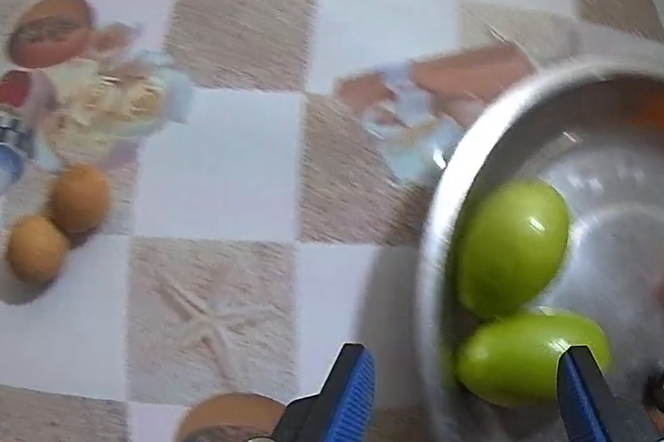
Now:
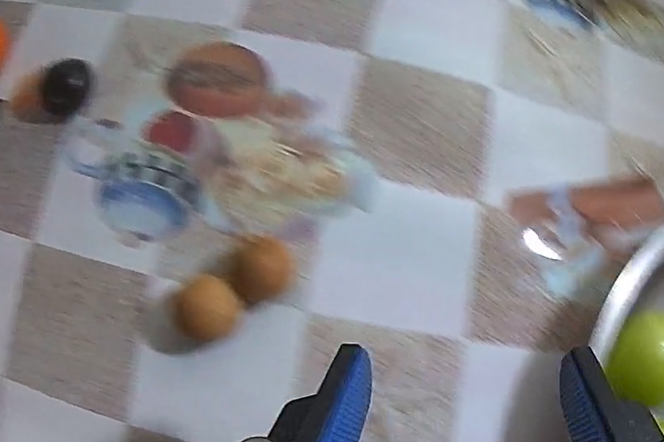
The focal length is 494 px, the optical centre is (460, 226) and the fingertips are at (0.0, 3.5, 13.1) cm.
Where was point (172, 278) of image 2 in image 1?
[11, 227]
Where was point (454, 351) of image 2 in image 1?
[284, 256]
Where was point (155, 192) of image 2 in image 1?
out of view
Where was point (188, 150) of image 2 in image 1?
[23, 103]
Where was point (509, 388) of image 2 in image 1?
[357, 294]
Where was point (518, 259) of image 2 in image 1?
[352, 147]
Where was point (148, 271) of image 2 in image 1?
out of view
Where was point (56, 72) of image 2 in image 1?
out of view
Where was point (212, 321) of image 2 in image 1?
[36, 259]
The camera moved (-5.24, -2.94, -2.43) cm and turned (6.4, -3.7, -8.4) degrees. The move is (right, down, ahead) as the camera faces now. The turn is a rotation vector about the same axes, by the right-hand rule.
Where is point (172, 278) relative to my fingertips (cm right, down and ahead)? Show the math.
Match in image 1: (11, 227)
Lens distortion: too large to triangulate
Estimated depth ≈ 17.2 cm
Right of the camera ≈ -11.5 cm
Down from the camera ≈ 2.1 cm
From the fingertips = (right, down, depth) - fingertips = (-11.5, 2.1, 17.2) - (0.0, 3.5, 13.1) = (-11.5, -1.4, 4.1) cm
Between the fingers? no
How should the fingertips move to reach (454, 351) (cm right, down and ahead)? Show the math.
Match in image 1: (284, 256)
Lens distortion: small
With the camera's turn undone = (284, 256) rotated by (-6.4, 3.7, 8.4) degrees = (311, 287)
Parallax in x = 311 - 454 = -143 px
Pixels from centre = 311 - 460 = -149 px
Depth = (focal length * move right - pixels from centre * move ahead) / parallax = (494 * (-5.24) - (-149) * (-2.43)) / (-143) = (-2588.56 - 362.07) / (-143) = -2950.63 / (-143) = 20.6 cm
Right of the camera ≈ -0.3 cm
Down from the camera ≈ 5.4 cm
From the fingertips = (right, down, depth) - fingertips = (-0.3, 5.4, 20.6) - (0.0, 3.5, 13.1) = (-0.3, 1.9, 7.5) cm
Between the fingers? no
